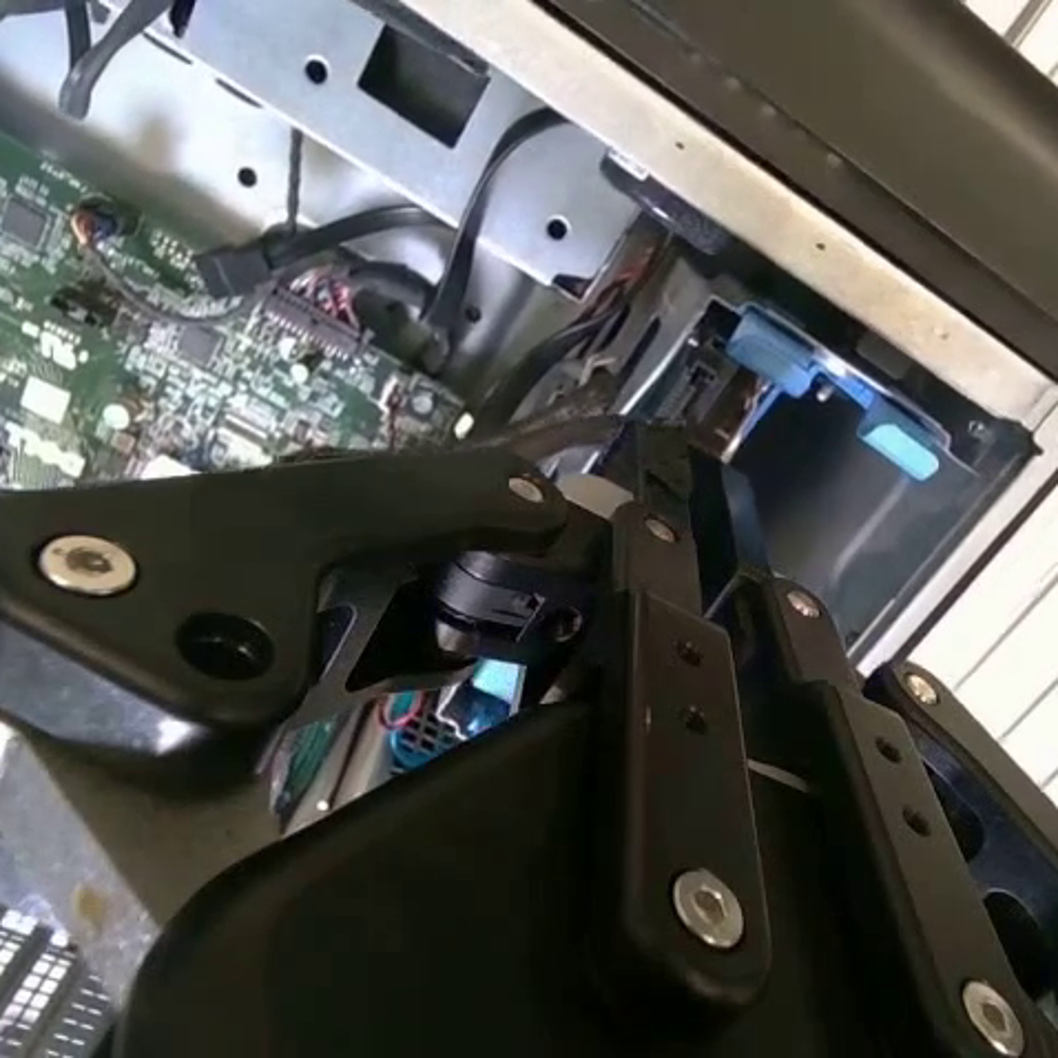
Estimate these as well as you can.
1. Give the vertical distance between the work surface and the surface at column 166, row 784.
Its height is 25.8 cm.
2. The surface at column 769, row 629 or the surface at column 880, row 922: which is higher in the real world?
The surface at column 880, row 922 is higher.
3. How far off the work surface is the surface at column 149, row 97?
It's 0.0 cm up.
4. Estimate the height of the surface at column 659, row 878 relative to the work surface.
Its height is 26.5 cm.
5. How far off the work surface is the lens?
The camera is at 31.2 cm.
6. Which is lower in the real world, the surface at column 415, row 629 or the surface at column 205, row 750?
It's the surface at column 415, row 629.
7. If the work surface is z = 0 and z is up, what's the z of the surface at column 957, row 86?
Its height is 16.5 cm.
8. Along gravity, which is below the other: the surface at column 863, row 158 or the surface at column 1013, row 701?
It's the surface at column 1013, row 701.
